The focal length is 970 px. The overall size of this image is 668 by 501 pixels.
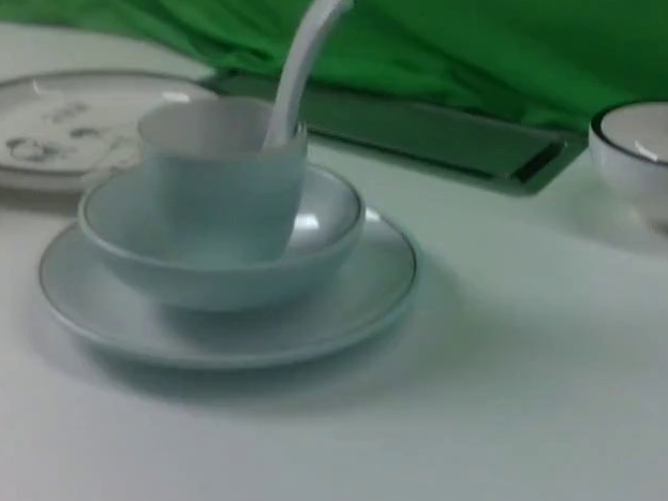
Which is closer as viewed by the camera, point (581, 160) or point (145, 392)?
point (145, 392)

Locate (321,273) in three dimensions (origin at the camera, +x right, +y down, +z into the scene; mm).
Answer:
(-6, 10, 427)

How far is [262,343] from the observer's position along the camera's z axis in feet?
1.420

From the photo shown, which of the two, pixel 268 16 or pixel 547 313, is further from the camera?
pixel 268 16

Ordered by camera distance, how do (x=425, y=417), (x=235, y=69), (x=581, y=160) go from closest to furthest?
(x=425, y=417)
(x=581, y=160)
(x=235, y=69)

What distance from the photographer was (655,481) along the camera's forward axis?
14.16 inches

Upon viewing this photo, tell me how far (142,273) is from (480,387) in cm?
15.1

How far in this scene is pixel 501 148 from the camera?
65.8 centimetres

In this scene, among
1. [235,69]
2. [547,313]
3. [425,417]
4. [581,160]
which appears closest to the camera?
[425,417]

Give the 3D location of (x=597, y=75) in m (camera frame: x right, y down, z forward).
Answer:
(0.184, -0.122, 0.676)

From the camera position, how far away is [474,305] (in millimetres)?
481

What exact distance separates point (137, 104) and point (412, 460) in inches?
16.56

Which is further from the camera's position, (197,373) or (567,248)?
(567,248)

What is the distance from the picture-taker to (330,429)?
0.394 metres

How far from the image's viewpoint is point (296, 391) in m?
0.420

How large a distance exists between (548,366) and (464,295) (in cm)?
7.2

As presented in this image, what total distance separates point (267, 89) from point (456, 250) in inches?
11.41

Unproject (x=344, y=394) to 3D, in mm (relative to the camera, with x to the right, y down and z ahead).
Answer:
(4, 62, 416)

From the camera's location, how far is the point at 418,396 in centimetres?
41.3

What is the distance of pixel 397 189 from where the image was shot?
23.88 inches

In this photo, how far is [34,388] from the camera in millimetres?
424

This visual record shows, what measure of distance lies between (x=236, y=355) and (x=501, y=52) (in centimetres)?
38.0

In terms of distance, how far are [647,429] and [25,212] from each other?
14.62 inches
